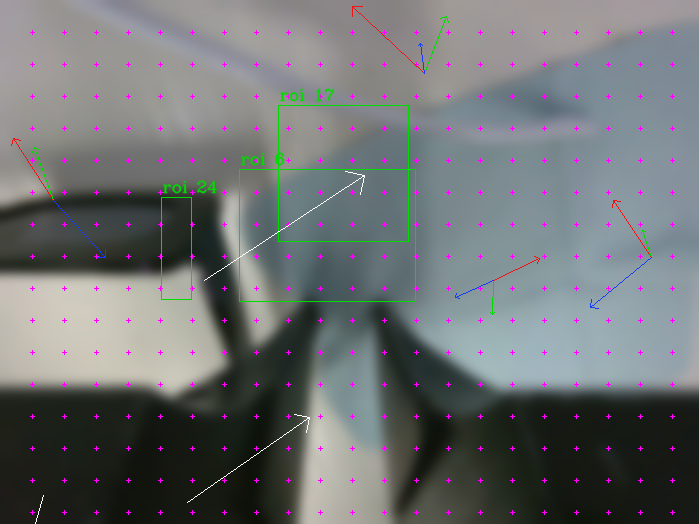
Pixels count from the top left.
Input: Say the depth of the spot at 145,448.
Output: 3.4 cm
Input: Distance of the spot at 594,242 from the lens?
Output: 13.8 cm
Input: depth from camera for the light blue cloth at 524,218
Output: 13.3 cm
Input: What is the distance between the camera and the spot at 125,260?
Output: 8.9 cm
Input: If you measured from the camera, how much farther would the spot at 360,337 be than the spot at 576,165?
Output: 3.4 cm
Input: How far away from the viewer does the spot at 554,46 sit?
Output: 10.8 cm
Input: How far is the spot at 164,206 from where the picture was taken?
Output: 11.5 cm
